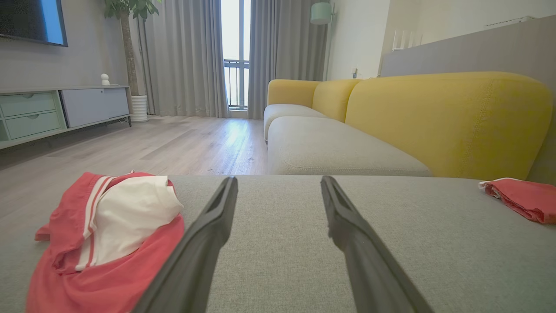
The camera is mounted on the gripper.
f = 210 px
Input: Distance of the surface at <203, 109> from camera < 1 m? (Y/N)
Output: N
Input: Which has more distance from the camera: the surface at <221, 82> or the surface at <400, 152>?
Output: the surface at <221, 82>
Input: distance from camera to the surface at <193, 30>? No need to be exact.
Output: roughly 3.3 m
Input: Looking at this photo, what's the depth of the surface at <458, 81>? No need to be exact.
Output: roughly 0.7 m
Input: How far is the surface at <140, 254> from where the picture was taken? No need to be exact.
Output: roughly 0.2 m
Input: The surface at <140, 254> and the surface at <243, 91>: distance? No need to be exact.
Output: roughly 3.9 m
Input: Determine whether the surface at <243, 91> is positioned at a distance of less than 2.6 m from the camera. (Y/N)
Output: N
